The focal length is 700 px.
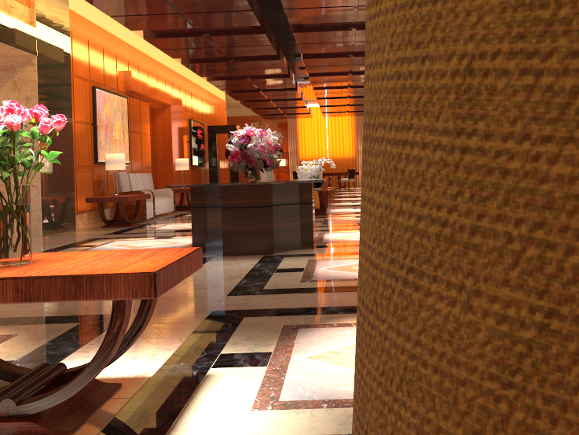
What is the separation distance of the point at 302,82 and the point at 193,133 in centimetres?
586

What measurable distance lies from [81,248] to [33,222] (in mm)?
2563

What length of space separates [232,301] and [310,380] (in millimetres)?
1870

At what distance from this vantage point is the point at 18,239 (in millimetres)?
2543

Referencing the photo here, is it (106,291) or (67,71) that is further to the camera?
(67,71)

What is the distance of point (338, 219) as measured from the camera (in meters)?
12.0

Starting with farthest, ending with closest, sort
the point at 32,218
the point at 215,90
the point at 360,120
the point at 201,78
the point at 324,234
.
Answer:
the point at 360,120
the point at 215,90
the point at 201,78
the point at 32,218
the point at 324,234

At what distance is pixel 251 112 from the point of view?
34.8 meters

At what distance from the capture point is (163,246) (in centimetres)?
851

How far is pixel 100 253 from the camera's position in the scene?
9.32ft

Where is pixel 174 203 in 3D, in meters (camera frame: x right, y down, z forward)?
(-2.61, -0.33, 15.97)

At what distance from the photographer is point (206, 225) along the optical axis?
7.60 metres

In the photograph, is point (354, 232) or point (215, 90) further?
point (215, 90)

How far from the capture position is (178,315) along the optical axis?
4290mm

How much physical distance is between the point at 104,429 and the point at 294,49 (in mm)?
17008

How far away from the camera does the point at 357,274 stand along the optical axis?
559cm

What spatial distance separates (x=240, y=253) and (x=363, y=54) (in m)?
8.79

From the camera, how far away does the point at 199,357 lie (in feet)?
10.7

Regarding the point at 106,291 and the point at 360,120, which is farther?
the point at 360,120

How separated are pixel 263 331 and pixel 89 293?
5.28ft

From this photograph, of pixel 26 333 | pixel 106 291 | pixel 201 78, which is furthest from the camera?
pixel 201 78

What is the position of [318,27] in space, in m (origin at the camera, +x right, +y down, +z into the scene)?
(0.50, -3.34, 12.00)

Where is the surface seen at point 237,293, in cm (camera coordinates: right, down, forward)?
(-36, 52, 497)
